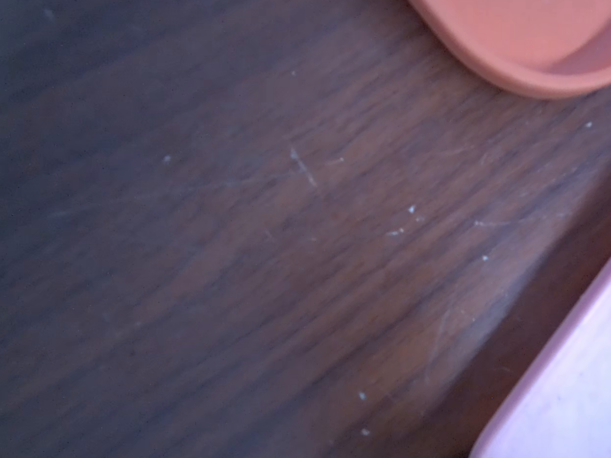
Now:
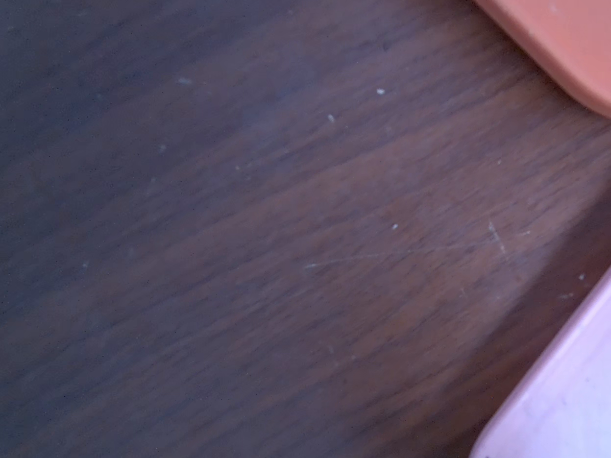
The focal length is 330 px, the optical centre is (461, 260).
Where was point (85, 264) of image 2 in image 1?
out of view
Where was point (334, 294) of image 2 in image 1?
[96, 251]
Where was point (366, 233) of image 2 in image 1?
[128, 172]
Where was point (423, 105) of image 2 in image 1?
out of view
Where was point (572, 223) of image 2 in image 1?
[394, 147]
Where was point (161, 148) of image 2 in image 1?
out of view
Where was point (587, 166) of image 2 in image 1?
[406, 78]
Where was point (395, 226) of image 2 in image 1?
[167, 160]
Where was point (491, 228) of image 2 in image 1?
[294, 157]
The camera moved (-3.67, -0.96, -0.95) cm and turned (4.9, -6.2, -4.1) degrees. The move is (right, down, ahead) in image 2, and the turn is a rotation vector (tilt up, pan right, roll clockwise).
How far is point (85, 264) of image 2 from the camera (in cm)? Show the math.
Match in image 1: out of view, so can't triangulate
Depth by eye ≈ 8.4 cm
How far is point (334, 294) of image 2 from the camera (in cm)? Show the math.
Match in image 1: (96, 251)
Lens distortion: small
Corrected for the turn = (96, 251) rotated by (-4.9, 6.2, 4.1) degrees = (168, 257)
Shift in x = 168 − 334 = -166 px
Pixels from centre = 168 − 461 = -293 px
Depth = (focal length × move right − pixels from centre × move ahead) / shift = (330 × (-3.67) − (-293) × (-0.95)) / (-166) = (-1211.1 − 278.35) / (-166) = -1489.45 / (-166) = 9.0 cm
